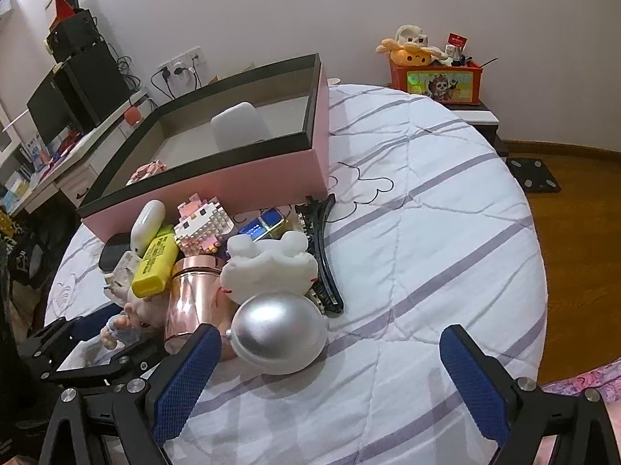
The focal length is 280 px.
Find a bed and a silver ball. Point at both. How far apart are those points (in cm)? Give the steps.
Bed: pixel (424, 235), depth ≈ 17.3 cm
Silver ball: pixel (278, 334), depth ≈ 12.0 cm
Difference in the image plane ≈ 9.7 cm
Depth difference = 17.3 - 12.0 = 5.3 cm
Straight-line distance = √(difference in the image plane² + depth difference²) = √(9.7² + 5.3²) = 11.1 cm
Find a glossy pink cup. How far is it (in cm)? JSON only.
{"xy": [186, 303], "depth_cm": 13.7}
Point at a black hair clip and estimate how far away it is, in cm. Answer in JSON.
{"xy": [321, 249], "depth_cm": 17.3}
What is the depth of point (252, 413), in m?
0.127
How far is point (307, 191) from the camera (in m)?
0.209
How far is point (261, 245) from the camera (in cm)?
13.7
